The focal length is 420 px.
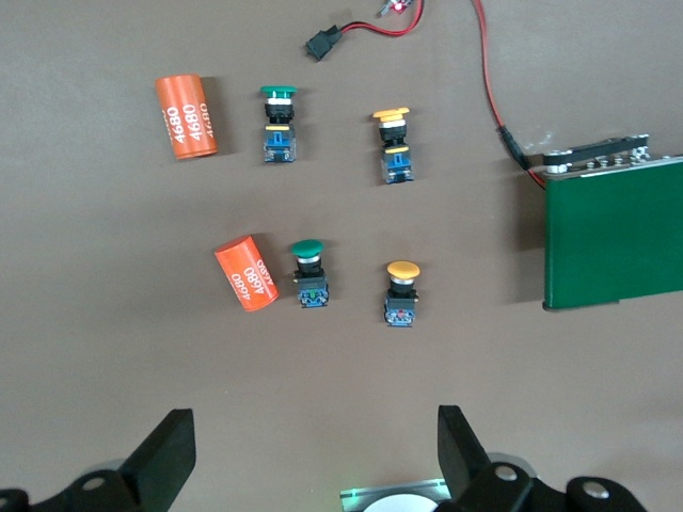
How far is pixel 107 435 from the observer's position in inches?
23.32

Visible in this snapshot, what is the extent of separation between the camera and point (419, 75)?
17.62 inches

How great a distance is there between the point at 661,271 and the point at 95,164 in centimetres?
64.5

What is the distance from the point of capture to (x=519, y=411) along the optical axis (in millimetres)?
599

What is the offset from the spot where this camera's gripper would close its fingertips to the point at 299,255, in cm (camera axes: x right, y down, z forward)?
(-4.2, -6.8, 31.4)

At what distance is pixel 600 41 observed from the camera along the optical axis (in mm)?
440

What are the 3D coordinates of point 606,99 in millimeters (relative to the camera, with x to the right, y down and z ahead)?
(293, -180, 459)

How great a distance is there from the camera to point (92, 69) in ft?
1.433

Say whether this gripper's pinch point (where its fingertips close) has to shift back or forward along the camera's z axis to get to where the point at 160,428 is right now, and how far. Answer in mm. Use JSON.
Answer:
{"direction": "back", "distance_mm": 31}

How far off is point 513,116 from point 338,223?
233mm

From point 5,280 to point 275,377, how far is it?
1.178 feet

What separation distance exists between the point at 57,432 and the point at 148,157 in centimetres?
42.8

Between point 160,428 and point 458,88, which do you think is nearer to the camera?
point 160,428

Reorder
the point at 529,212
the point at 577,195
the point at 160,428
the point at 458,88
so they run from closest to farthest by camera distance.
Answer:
the point at 160,428 < the point at 577,195 < the point at 458,88 < the point at 529,212

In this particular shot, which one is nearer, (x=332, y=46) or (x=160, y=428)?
(x=160, y=428)

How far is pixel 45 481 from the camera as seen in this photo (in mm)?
617

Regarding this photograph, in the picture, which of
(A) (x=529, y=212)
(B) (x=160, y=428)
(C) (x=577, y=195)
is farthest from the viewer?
(A) (x=529, y=212)

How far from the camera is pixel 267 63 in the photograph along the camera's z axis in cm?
44.1

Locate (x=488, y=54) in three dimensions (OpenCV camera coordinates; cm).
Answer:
(15.4, -22.2, 44.2)

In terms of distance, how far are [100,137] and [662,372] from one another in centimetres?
79.3

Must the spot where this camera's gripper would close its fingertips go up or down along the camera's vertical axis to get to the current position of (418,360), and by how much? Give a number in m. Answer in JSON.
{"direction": "down", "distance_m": 0.074}

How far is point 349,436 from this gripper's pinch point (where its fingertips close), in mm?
484

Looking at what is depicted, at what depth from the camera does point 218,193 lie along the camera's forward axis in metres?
0.485

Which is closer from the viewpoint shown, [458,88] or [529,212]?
[458,88]

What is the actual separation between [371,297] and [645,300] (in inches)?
14.32

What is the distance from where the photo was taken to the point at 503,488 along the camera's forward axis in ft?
0.323

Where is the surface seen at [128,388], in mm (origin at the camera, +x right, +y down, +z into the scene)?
(-299, 177, 568)
